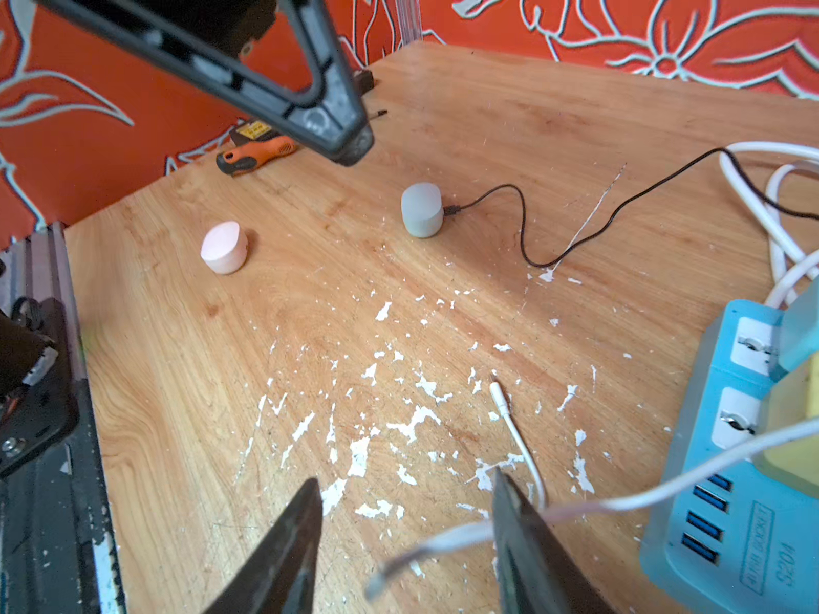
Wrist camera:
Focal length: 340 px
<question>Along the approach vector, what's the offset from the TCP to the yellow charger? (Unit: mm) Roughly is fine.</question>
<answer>Around 33 mm forward.</answer>
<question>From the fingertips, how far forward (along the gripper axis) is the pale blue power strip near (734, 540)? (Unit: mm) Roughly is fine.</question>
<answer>Close to 26 mm.</answer>
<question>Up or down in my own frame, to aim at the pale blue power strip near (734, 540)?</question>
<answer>Go down.</answer>
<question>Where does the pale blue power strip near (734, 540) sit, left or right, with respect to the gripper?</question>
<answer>The pale blue power strip near (734, 540)? right.</answer>
